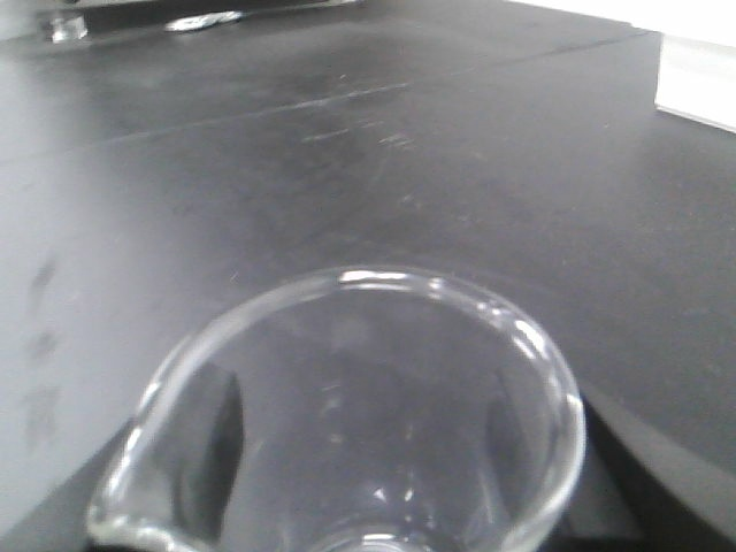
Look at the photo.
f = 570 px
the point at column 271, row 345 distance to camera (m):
0.13
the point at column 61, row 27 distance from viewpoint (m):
0.69
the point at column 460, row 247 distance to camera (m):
0.25
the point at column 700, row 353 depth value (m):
0.19
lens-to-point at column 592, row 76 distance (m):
0.47
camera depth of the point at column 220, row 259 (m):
0.25
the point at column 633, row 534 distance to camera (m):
0.08
